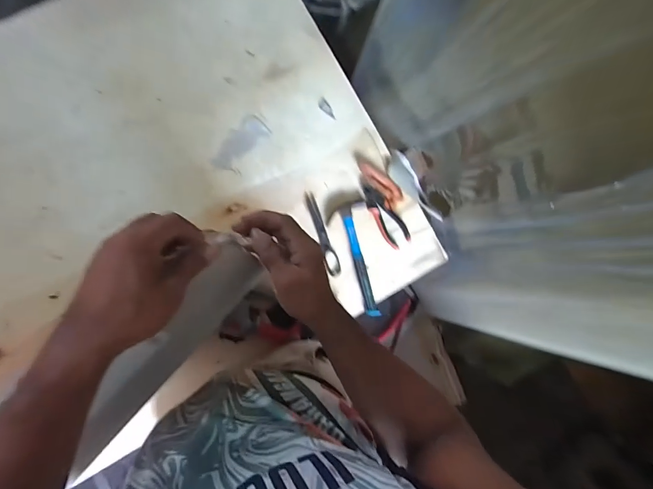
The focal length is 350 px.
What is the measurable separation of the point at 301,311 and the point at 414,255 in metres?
0.529

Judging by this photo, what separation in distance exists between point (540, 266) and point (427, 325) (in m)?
0.709

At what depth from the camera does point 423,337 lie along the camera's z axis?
4.590 feet

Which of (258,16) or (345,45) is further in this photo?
(345,45)

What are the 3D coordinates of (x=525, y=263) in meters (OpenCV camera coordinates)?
(0.428, 0.040, 0.757)

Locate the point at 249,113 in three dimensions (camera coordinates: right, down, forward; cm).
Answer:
(-18.4, -31.3, 84.0)

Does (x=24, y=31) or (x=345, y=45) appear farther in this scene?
(x=345, y=45)

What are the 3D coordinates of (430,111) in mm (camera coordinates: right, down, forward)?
(222, -282, 749)

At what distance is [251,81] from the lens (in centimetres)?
84.5

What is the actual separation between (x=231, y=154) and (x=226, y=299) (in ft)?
1.676

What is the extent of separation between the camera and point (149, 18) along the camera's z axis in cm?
80.6

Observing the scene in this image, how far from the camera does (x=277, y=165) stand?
837 millimetres

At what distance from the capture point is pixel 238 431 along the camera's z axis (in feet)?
1.083

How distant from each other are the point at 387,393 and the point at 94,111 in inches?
33.58

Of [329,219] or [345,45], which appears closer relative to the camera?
[329,219]

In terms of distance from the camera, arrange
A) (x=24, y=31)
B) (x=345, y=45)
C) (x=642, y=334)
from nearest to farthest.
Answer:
1. (x=642, y=334)
2. (x=24, y=31)
3. (x=345, y=45)

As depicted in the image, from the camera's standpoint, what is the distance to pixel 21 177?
29.46 inches

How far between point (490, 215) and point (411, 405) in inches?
22.50

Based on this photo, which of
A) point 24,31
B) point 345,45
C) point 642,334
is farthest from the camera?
point 345,45

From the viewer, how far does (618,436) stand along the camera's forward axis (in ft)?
4.223

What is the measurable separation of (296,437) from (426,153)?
74.2 centimetres

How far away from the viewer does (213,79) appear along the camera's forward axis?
84.1 centimetres

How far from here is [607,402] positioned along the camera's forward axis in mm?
1270
